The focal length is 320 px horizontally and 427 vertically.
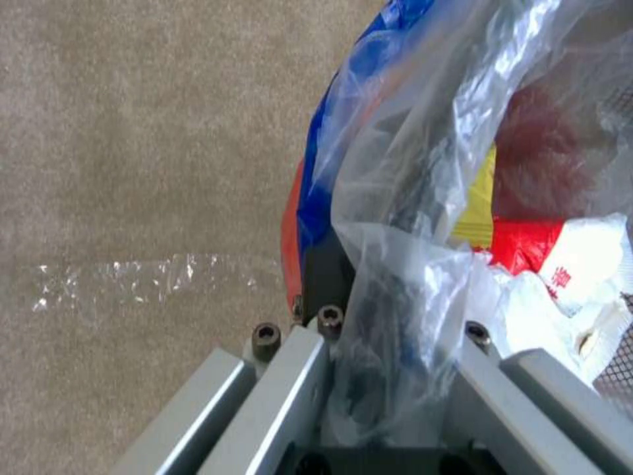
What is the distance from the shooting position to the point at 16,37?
40.3cm

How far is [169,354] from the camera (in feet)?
1.38

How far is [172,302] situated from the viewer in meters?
0.43

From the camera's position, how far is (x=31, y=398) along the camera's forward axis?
36.9 cm

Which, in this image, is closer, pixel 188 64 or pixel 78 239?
pixel 78 239

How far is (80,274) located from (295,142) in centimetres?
32.0

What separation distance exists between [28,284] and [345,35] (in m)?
0.53

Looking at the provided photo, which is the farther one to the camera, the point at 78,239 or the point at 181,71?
the point at 181,71

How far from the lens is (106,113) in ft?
1.40

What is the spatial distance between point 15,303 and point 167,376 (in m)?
0.18

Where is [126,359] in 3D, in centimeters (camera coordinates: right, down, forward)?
(-23.9, 11.7, 40.4)

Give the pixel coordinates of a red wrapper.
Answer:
(527, 241)

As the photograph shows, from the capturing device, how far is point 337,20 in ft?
1.85

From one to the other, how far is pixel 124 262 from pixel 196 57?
24.3 centimetres

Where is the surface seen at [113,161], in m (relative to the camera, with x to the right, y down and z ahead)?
(-0.268, -0.074, 0.423)

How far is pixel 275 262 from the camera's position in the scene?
18.80 inches

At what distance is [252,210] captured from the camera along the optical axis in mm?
478

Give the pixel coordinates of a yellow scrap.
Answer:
(481, 198)
